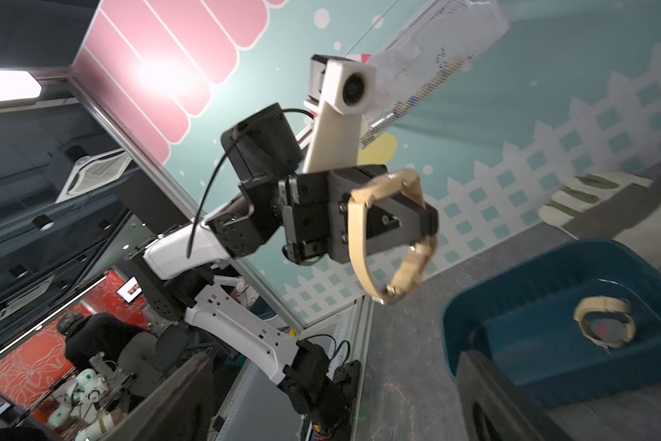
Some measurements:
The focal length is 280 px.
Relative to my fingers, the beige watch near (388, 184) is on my right.
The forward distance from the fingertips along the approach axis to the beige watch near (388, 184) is 4 in.
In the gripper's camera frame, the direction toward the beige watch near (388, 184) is up.
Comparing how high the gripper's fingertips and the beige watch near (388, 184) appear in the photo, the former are lower.
